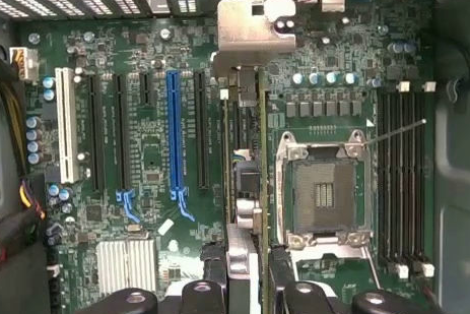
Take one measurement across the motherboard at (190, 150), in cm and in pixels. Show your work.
Real size ≈ 31.6 cm
Endpoints: (29, 159), (431, 139)
Size in the image = √((431 − 29)² + (159 − 139)²) = 402 px
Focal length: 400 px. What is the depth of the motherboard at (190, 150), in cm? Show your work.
Depth = focal length × real size ÷ size in the image = 400 × 31.6 ÷ 402 = 31.4 cm
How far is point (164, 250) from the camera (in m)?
0.32
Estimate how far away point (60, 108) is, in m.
0.29
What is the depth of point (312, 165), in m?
0.31
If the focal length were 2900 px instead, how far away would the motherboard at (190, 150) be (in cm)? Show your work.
Depth = focal length × real size ÷ size in the image = 2900 × 31.6 ÷ 402 = 228.0 cm
